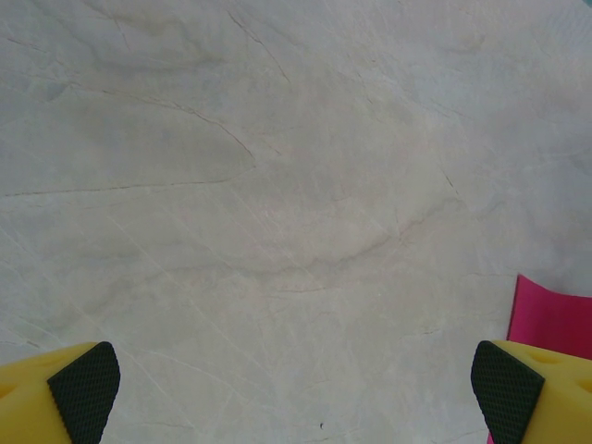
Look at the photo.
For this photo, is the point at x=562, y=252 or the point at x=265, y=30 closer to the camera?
the point at x=265, y=30
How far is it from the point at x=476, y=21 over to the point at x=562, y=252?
22.7 cm
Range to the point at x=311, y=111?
22.8 cm
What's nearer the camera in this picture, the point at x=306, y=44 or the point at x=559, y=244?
the point at x=306, y=44
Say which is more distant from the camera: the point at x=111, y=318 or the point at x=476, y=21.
the point at x=476, y=21
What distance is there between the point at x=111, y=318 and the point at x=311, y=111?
16.2 cm
